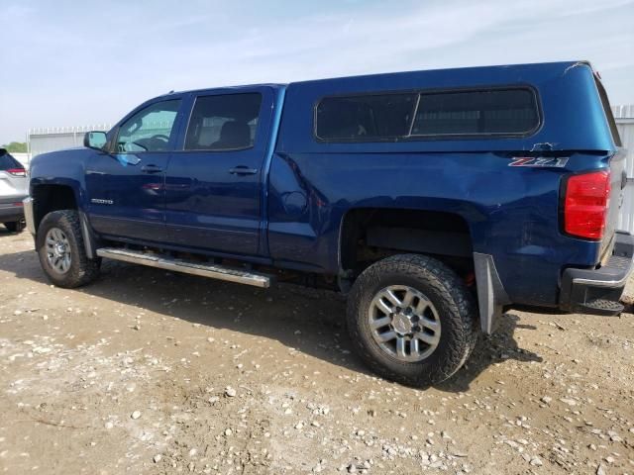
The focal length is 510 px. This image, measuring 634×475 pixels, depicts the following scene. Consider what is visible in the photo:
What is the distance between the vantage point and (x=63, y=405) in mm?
3107

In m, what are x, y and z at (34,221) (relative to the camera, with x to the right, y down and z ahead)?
(-3.23, -0.19, 5.78)

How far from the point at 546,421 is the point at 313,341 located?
1821 millimetres

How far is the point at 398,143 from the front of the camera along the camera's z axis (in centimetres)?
337

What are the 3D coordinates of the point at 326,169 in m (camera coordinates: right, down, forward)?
(0.07, -0.49, 3.62)

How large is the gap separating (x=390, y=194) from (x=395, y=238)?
1.60 ft

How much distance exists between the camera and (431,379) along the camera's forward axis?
330 centimetres

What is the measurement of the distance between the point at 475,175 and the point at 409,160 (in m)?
0.45

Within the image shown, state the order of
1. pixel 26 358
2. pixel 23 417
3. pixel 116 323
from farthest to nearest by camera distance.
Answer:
1. pixel 116 323
2. pixel 26 358
3. pixel 23 417

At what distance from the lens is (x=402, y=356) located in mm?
3406

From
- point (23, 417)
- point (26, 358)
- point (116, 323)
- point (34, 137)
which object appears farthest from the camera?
point (34, 137)

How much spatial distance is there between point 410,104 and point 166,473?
8.65 feet

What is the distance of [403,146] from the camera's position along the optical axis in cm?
334

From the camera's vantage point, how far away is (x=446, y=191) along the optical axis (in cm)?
314

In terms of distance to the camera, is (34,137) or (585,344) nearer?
(585,344)

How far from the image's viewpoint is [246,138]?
4141 mm

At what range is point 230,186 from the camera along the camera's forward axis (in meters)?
4.07

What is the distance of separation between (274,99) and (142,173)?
154 centimetres

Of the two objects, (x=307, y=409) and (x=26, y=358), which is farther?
(x=26, y=358)

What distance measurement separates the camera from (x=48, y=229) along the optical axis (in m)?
5.60

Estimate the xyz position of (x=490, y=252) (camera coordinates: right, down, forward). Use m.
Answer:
(1.06, 0.09, 3.09)

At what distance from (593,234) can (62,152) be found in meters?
5.13

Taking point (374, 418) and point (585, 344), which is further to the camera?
point (585, 344)
